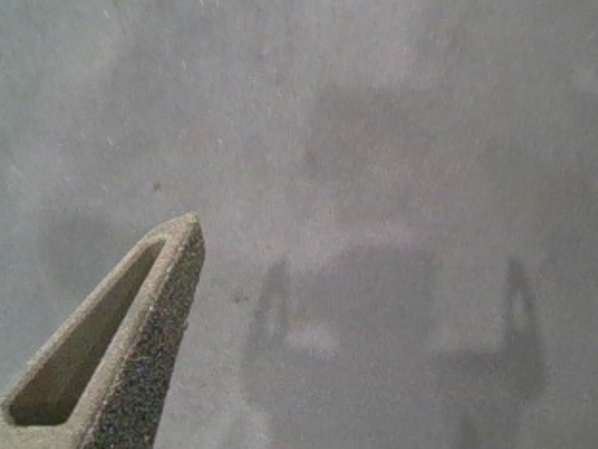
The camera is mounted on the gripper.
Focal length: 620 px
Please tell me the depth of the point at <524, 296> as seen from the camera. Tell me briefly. About 26.2 centimetres from the camera.
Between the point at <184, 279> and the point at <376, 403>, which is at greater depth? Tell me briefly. Looks like the point at <376, 403>.
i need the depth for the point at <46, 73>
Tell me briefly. 28.5 centimetres or so.
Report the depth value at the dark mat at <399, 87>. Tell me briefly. I'd say 26.9 centimetres.
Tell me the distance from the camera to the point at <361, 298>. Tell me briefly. Close to 26.9 centimetres.
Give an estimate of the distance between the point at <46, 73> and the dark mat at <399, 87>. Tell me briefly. Just about 15.0 centimetres.
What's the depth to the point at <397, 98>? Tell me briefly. Its depth is about 26.9 centimetres.
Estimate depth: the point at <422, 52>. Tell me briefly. Estimated at 26.8 centimetres.
